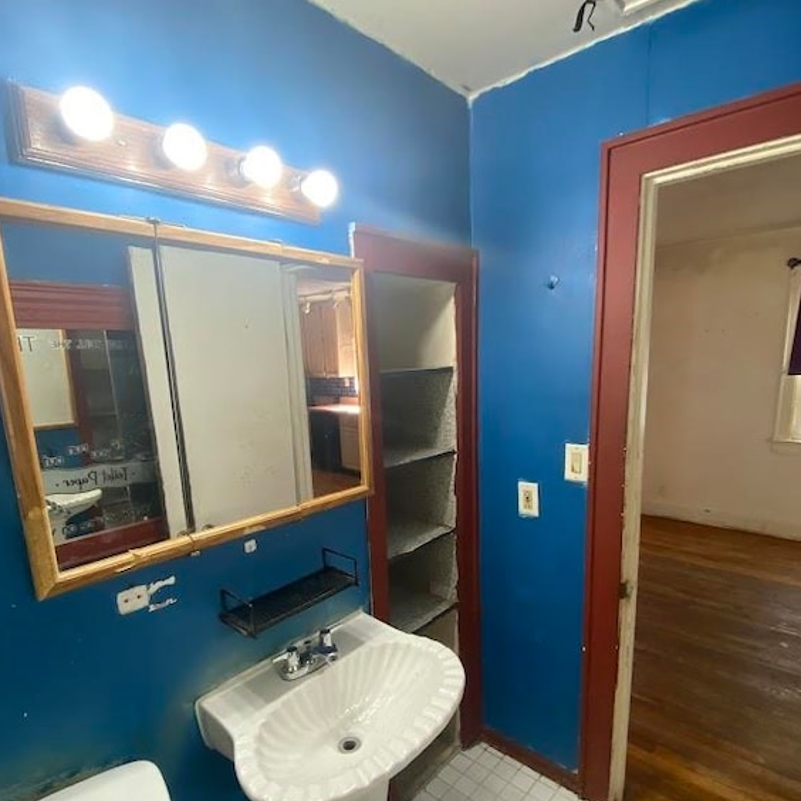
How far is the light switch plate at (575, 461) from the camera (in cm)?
154.5
